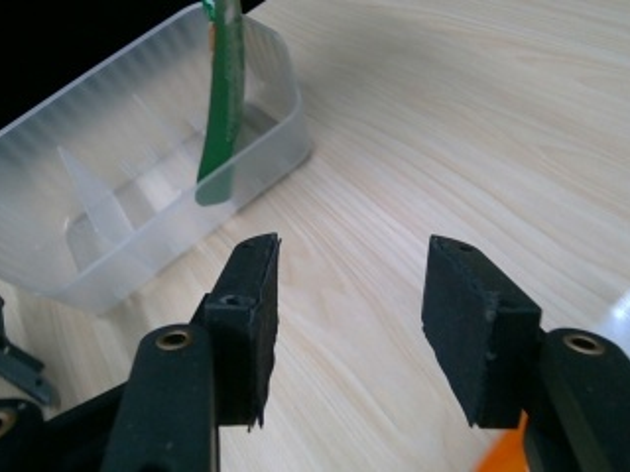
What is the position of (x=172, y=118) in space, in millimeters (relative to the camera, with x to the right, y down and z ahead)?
(-131, -108, 390)

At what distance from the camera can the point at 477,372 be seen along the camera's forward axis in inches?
2.93

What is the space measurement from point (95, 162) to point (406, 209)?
27.1cm

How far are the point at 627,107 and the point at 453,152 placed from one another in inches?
4.37

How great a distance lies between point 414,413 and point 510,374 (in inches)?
6.30

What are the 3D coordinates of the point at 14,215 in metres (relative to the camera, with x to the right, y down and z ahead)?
(-0.236, -0.016, 0.331)

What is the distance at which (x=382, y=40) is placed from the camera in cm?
40.5

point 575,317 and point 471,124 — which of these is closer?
point 575,317

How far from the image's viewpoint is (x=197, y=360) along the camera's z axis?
2.48 inches

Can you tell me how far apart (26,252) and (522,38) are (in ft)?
1.384

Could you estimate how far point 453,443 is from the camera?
204 mm

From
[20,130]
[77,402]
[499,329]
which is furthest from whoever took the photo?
[20,130]

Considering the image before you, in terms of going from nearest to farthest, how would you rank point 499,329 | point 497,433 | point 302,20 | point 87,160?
point 499,329, point 497,433, point 87,160, point 302,20

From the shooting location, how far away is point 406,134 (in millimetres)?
326

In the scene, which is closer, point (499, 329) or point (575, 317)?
point (499, 329)

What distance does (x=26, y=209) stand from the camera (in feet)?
1.138

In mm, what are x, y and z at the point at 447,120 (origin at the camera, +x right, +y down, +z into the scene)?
(99, -86, 321)

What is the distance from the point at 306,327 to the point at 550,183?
0.175m

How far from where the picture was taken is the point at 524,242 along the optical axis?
24.9cm

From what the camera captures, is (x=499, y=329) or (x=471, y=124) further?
(x=471, y=124)

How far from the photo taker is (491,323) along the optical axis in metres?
0.070

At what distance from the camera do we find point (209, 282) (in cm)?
30.4

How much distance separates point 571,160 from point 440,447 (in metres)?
0.192
